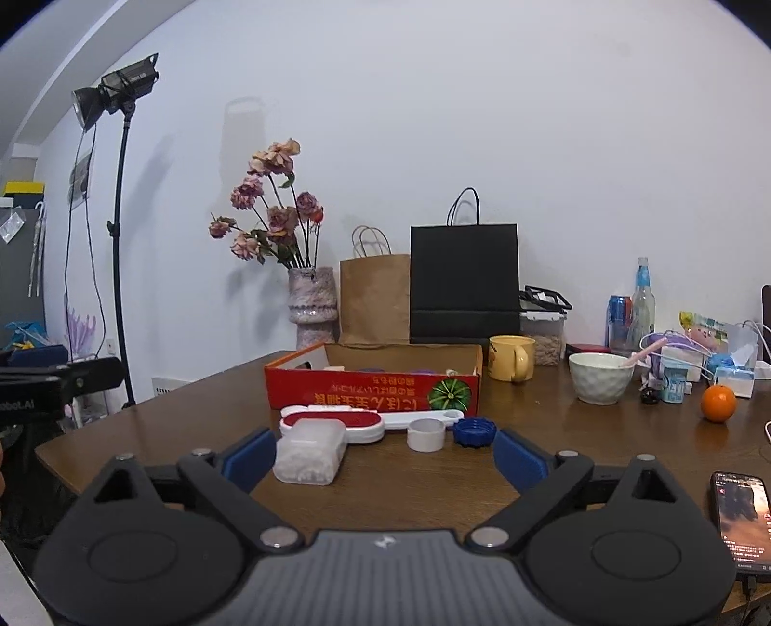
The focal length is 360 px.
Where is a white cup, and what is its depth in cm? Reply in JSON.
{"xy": [425, 435], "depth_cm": 39.8}
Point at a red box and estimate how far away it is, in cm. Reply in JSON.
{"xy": [371, 390], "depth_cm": 49.8}
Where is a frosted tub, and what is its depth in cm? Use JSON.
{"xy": [311, 455], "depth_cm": 33.3}
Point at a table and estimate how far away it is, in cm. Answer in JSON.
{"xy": [603, 453], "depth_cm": 35.2}
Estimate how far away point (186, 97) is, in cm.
105.2
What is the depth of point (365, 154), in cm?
90.3
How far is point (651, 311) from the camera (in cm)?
70.6
